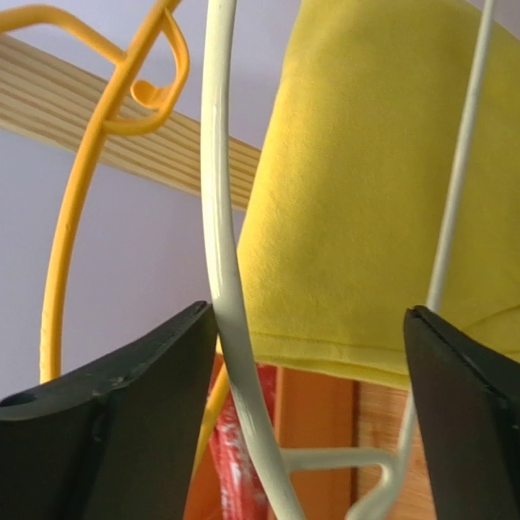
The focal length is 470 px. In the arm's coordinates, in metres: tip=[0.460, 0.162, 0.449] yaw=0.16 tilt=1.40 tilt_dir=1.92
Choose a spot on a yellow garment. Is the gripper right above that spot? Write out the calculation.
Yellow garment: pixel (347, 204)
Spot straight below the gripper: (308, 312)
Offset right in the picture ≈ -0.025 m, ignoring height (the point only appears right of the landing spot because of the viewpoint)
Offset up in the picture ≈ 0.070 m
Picture right, in the arm's axes = (cos(yaw), sin(yaw)) = (cos(0.16), sin(0.16)) = (0.987, 0.159)
Picture up, in the arm's axes = (-sin(yaw), cos(yaw)) = (-0.159, 0.987)
Move = offset right × picture right + offset up × picture up = -0.025 × (0.987, 0.159) + 0.070 × (-0.159, 0.987) = (-0.036, 0.065) m
New position = tip + move = (0.460, 0.162) + (-0.036, 0.065) = (0.424, 0.227) m
Length of the move = √((-0.036)² + 0.065²) = 0.074 m
Lined up (within 0.02 m)? 0.074 ≥ 0.02, so no
